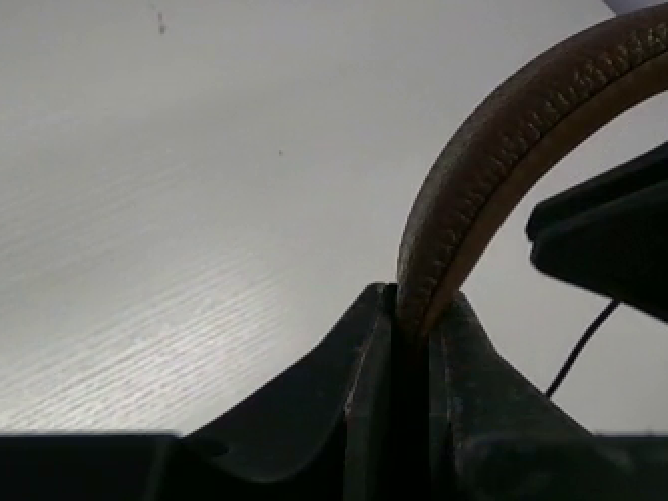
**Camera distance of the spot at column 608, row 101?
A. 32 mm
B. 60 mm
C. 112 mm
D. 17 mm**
C.

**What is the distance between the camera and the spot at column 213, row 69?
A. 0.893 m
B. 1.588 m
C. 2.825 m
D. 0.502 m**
D.

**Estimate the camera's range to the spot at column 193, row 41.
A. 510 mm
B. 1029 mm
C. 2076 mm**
A.

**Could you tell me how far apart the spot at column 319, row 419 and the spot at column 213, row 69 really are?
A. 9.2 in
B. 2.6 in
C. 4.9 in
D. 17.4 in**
D.

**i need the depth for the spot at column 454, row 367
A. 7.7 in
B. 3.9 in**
B.

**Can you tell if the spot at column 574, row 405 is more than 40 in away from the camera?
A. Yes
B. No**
B.

